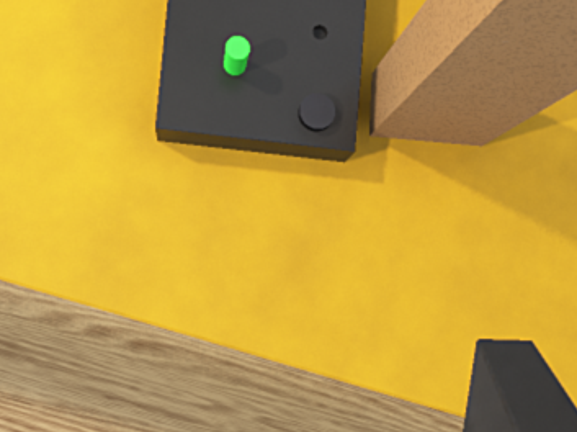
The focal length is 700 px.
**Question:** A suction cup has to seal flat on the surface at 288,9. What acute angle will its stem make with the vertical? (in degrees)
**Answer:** 0°

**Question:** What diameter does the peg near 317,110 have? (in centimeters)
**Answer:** 2 cm

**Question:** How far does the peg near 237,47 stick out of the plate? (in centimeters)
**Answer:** 3 cm

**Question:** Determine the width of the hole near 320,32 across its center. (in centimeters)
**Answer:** 1 cm

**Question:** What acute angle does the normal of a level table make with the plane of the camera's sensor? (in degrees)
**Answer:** 79°

